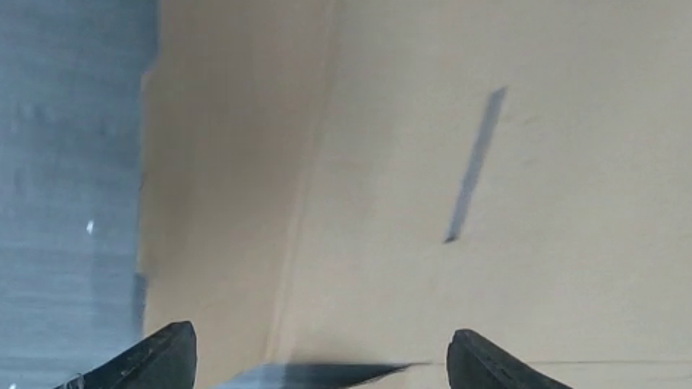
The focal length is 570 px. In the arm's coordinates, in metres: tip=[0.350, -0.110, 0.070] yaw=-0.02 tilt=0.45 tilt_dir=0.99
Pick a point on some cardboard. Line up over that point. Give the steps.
Cardboard: pixel (338, 48)
Spot straight below the gripper: (272, 229)
Gap right in the image ~ 0.022 m
Gap up in the image ~ 0.061 m
Image right, in the arm's axes = (cos(yaw), sin(yaw)) = (cos(-0.02), sin(-0.02)) = (1.000, -0.020)
Image up, in the arm's axes = (-sin(yaw), cos(yaw)) = (0.020, 1.000)
Move = gap right * image right + gap up * image up = 0.022 * (1.000, -0.020) + 0.061 * (0.020, 1.000) = (0.023, 0.061) m
New position = tip + move = (0.350, -0.110) + (0.023, 0.061) = (0.373, -0.049) m
Length of the move = sqrt(0.023**2 + 0.061**2) = 0.065 m
Lined up before moving (within 0.02 m)? 0.065 >= 0.02, so no
